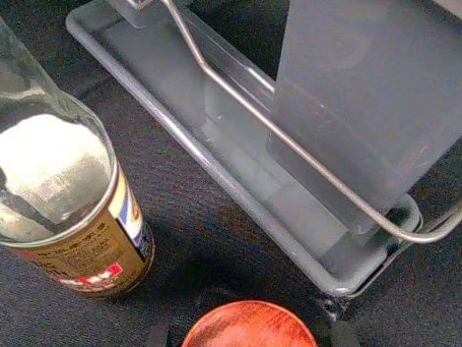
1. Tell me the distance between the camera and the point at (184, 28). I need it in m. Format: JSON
{"answer_m": 0.143}
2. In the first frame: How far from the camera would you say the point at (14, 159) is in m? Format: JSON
{"answer_m": 0.092}
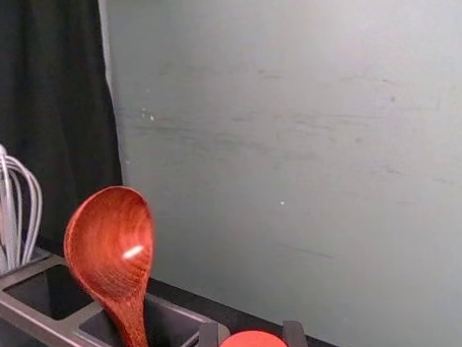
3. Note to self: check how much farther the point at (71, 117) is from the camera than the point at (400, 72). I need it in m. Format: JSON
{"answer_m": 0.279}
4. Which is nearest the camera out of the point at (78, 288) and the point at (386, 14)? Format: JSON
{"answer": "point at (78, 288)"}
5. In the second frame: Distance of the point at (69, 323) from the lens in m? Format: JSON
{"answer_m": 0.221}
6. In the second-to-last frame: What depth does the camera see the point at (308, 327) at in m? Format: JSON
{"answer_m": 0.189}
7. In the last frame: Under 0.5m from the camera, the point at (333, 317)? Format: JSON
{"answer": false}
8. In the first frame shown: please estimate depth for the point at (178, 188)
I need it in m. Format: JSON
{"answer_m": 0.216}
